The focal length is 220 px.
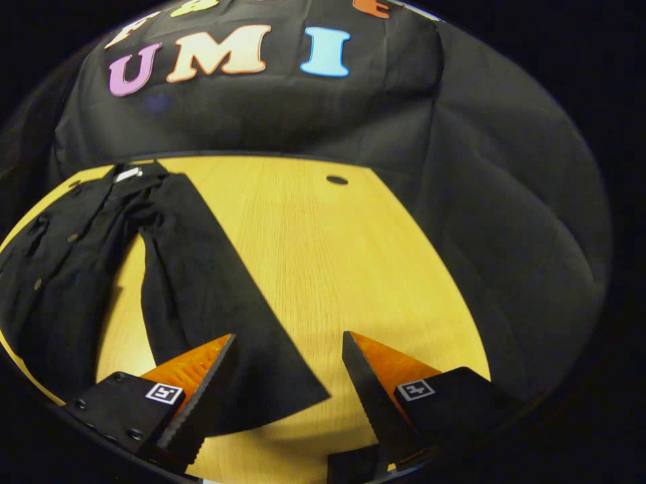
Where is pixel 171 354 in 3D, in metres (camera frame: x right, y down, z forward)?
(-0.133, 0.114, 0.140)

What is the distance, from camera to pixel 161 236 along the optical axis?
25.9 cm

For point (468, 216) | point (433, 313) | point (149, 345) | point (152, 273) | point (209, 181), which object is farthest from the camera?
point (468, 216)

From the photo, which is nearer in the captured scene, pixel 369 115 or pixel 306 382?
pixel 306 382

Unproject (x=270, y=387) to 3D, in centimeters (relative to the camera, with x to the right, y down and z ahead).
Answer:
(-3.9, 13.8, 14.5)

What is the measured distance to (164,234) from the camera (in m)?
0.26

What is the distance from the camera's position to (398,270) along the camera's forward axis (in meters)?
0.30

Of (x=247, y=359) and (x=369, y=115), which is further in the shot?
(x=369, y=115)

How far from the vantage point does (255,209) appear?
0.37 metres

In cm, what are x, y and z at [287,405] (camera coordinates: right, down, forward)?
(-2.2, 15.2, 13.3)

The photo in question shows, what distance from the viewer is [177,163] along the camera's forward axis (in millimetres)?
542

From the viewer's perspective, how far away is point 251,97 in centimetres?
58.9

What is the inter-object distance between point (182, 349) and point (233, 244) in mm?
171

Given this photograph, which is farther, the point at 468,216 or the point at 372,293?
the point at 468,216

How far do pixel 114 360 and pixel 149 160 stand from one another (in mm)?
910

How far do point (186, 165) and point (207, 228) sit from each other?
409mm

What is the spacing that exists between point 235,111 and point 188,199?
514 mm

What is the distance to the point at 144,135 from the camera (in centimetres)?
56.7

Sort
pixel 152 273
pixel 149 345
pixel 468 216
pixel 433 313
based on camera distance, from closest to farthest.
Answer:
pixel 149 345
pixel 152 273
pixel 433 313
pixel 468 216

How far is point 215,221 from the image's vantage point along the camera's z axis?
1.024ft

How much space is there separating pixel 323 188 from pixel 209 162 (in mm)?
360

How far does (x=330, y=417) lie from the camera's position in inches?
5.10

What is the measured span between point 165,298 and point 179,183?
339 mm
